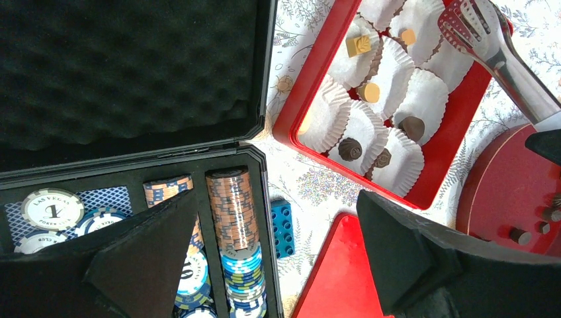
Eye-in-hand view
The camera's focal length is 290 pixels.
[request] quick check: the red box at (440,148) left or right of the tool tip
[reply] Right.
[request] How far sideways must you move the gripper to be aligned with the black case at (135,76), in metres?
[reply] Around 0.103 m left.
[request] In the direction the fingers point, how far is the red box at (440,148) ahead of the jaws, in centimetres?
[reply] The red box at (440,148) is 16.1 cm ahead.
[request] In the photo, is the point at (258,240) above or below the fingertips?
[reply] The point at (258,240) appears below the fingertips in the photo.
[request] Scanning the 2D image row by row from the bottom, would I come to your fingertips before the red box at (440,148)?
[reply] Yes.
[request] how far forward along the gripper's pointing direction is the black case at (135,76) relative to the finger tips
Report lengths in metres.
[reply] Estimated 0.095 m.
